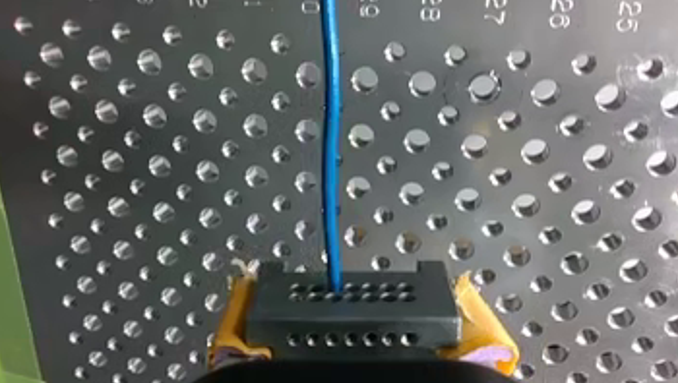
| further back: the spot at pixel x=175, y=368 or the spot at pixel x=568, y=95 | the spot at pixel x=175, y=368 |
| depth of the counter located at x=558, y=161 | 19.9 centimeters |
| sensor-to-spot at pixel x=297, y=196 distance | 22.4 centimeters |
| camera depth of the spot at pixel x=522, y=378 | 23.2 centimeters |
